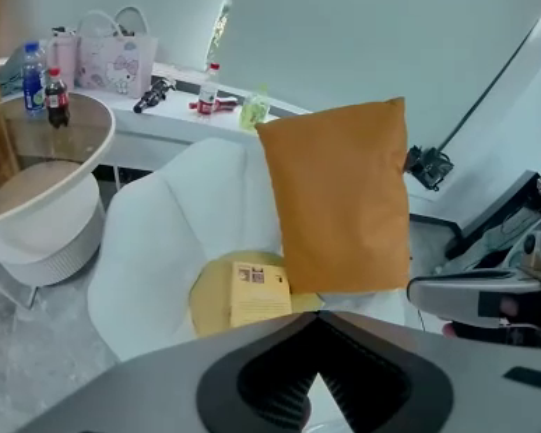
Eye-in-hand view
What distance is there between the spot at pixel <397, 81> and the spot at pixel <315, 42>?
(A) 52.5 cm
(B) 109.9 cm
(A)
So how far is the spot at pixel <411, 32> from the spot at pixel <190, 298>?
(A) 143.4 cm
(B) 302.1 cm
(A)
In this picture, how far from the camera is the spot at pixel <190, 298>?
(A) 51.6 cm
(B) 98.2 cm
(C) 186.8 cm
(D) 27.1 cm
(A)
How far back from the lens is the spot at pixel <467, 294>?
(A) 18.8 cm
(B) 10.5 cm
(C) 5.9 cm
(B)
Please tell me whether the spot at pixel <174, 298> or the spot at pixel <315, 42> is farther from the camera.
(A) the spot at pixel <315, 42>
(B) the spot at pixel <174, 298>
(A)
